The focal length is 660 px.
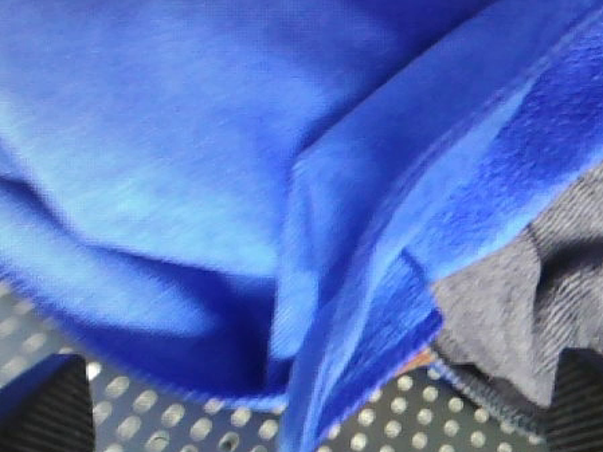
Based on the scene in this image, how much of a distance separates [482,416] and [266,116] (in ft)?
0.48

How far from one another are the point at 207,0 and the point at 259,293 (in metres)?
0.10

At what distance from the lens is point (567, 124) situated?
161 mm

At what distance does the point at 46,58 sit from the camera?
167 mm

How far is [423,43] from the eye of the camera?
6.49 inches

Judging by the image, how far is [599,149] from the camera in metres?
0.16

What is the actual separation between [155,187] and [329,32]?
0.209 ft

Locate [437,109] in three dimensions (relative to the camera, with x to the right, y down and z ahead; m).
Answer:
(0.028, -0.024, 0.135)

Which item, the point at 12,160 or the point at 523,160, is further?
the point at 12,160

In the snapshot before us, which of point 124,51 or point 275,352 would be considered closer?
point 124,51

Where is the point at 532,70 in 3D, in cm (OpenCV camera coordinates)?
(4.1, -2.7, 11.6)

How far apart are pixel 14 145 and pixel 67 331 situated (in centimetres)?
7.0

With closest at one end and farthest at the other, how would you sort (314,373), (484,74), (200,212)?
(484,74) < (314,373) < (200,212)

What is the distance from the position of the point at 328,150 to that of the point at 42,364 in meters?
0.09

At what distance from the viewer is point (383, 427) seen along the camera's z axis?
9.32 inches

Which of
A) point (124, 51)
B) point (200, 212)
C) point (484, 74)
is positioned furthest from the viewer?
point (200, 212)

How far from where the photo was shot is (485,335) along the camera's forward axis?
0.20m

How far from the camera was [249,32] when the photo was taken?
0.17m

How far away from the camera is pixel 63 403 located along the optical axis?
4.26 inches

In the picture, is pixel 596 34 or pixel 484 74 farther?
pixel 596 34

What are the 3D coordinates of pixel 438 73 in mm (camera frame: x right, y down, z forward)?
(30, -33, 144)

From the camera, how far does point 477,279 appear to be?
0.642ft

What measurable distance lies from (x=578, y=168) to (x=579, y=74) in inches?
0.89
